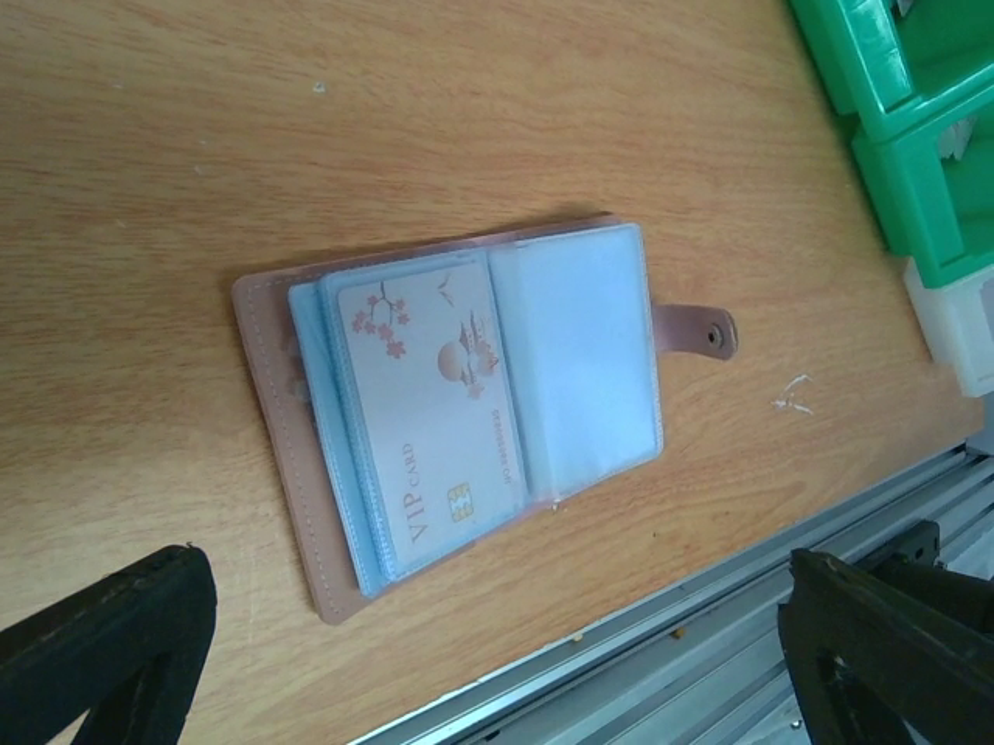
Gripper pointing at the white credit card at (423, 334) with under 1 centimetre of offset from its axis? Return a boolean. false
If we only count the gripper's forward direction, how far is the white credit card from the fingertips? Tell me briefly. Approximately 10.0 centimetres.
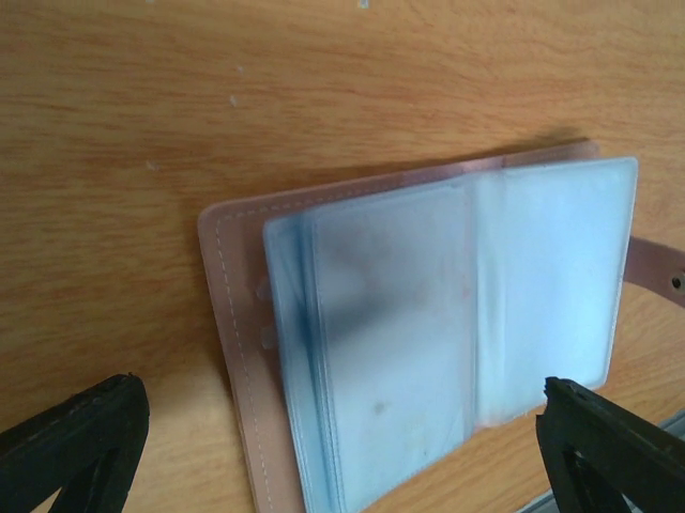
Gripper pointing at the card holder at (429, 301) with under 1.4 centimetres of offset from its axis? Return a boolean. false
If we only count the gripper's forward direction, how far is the card holder at (429, 301) from the fingertips? Tell me briefly. Approximately 3.4 centimetres.
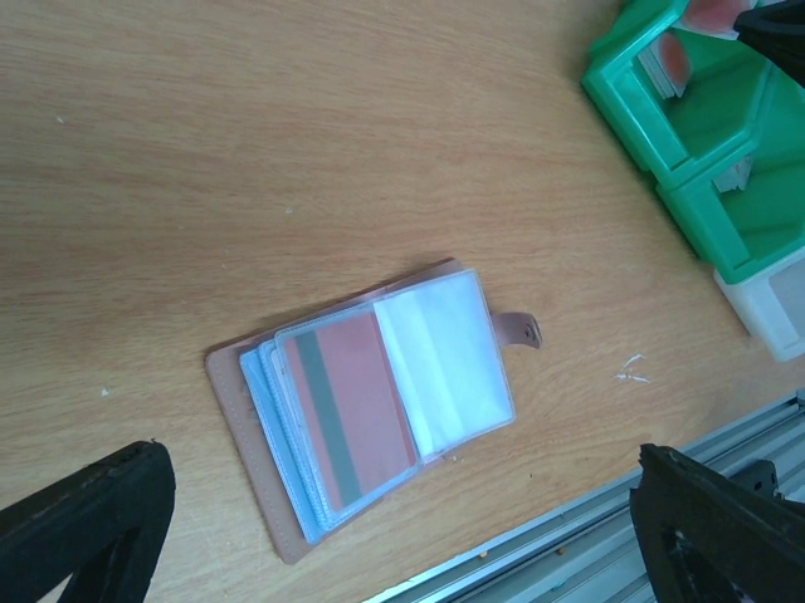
If we only count the gripper's forward direction, how far is the brown cover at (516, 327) from the fingertips? Tell me briefly. Approximately 18.7 centimetres.
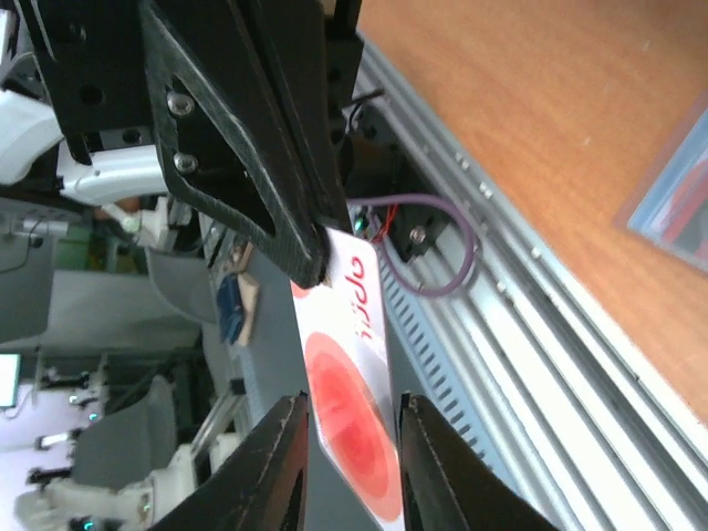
If we only count the gripper's forward direction, how far is the sleeved red-and-white credit card from the fingertips? Tell me briefly. Approximately 2.0 centimetres.
